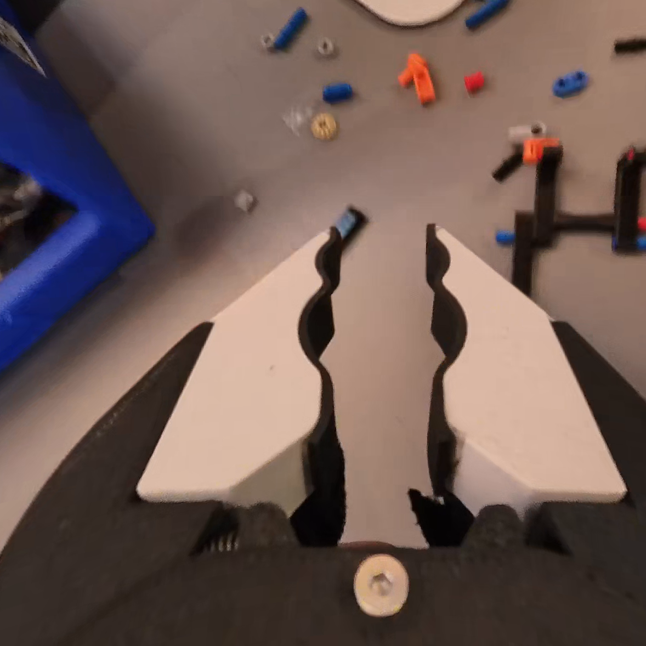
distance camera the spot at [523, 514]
about 0.063 meters
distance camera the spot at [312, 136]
about 0.222 meters
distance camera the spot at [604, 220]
about 0.165 meters
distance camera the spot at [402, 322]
about 0.201 meters
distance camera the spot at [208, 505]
about 0.067 meters
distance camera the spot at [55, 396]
about 0.264 meters
